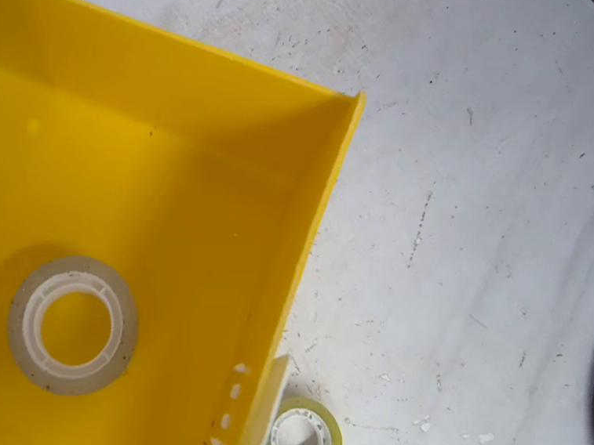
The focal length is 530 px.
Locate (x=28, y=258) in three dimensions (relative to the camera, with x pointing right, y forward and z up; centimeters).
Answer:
(-10.3, 18.6, -1.2)

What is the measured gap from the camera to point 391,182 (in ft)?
1.336

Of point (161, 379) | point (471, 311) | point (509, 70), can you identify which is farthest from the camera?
point (509, 70)

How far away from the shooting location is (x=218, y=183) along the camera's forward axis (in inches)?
8.53

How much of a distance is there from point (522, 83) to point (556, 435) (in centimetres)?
22.8

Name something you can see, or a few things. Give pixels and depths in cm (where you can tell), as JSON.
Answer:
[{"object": "single tape roll", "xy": [74, 327], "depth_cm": 18.0}, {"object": "open drawer", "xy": [289, 270]}]

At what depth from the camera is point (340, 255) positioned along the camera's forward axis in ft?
1.256

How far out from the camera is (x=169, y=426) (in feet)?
0.609

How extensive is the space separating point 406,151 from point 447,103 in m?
0.047

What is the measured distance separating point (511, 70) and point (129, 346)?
0.371 m

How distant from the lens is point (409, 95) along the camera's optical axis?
0.431m

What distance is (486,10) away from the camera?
0.465m

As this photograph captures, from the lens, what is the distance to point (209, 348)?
0.198 metres

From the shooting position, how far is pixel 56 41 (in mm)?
177

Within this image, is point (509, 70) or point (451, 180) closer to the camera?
point (451, 180)

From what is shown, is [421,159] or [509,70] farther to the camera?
[509,70]

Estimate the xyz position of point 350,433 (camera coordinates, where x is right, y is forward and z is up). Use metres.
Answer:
(0.031, 0.348, -0.126)

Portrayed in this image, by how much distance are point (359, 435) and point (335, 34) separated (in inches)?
10.66
